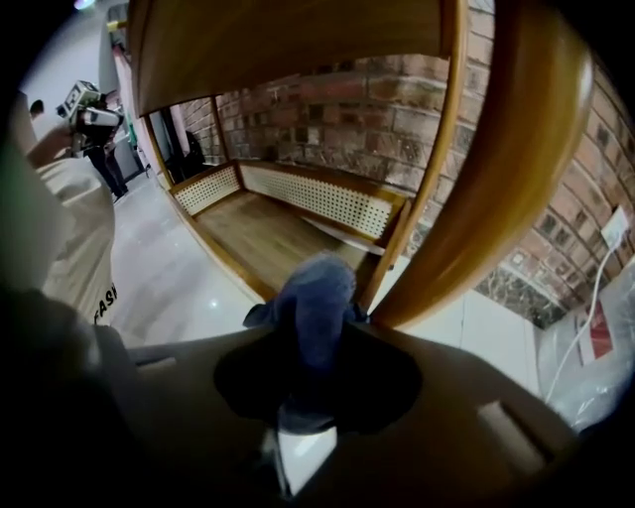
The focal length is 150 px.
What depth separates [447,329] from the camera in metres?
0.272

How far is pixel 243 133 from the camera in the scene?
502 mm

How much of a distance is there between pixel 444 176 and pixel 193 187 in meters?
0.764

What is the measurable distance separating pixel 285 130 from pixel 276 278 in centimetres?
46.1

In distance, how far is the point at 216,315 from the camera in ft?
1.031

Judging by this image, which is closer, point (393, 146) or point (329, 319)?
point (329, 319)

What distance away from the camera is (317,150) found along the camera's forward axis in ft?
1.314

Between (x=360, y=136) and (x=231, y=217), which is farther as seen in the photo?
(x=231, y=217)

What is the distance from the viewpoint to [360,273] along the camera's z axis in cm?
35.9

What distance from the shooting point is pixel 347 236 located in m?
0.437

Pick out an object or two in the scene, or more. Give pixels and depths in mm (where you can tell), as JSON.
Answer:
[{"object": "brick wall", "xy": [367, 109]}, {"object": "lowest board", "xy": [268, 233], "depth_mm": 436}, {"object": "board overhead", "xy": [288, 40]}, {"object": "blue cloth", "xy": [316, 294], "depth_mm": 93}, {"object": "cane back panel", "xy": [317, 198], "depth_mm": 423}]

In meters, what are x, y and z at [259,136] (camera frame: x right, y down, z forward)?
(-0.226, -0.433, 0.476)

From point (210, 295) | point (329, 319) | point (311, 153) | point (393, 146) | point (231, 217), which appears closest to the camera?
point (329, 319)

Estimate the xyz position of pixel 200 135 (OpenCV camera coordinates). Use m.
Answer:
(-0.714, -0.691, 0.638)

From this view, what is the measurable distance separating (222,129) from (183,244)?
1.570 ft

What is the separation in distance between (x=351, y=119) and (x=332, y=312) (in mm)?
417

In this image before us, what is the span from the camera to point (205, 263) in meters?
0.398

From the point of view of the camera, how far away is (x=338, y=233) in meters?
0.446
